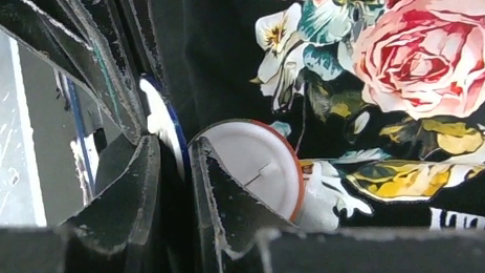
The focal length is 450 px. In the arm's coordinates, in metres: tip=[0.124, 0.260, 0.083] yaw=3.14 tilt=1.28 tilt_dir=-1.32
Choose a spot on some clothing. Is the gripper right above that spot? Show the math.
Clothing: pixel (422, 45)
Spot straight below the gripper: (287, 168)
Error right in the image ≈ 0.063 m
Error up in the image ≈ 0.041 m
Image right, in the arm's axes = (cos(yaw), sin(yaw)) = (cos(3.14), sin(3.14)) = (-1.000, 0.002)
Image up, in the arm's axes = (-sin(yaw), cos(yaw)) = (-0.002, -1.000)
Move = error right × image right + error up × image up = 0.063 × (-1.000, 0.002) + 0.041 × (-0.002, -1.000) = (-0.063, -0.041) m
Goal = tip + move = (0.124, 0.260) + (-0.063, -0.041) = (0.061, 0.219) m
Length of the move = √((-0.063)² + (-0.041)²) = 0.075 m
Lined up (within 0.02 m)? 0.075 ≥ 0.02, so no
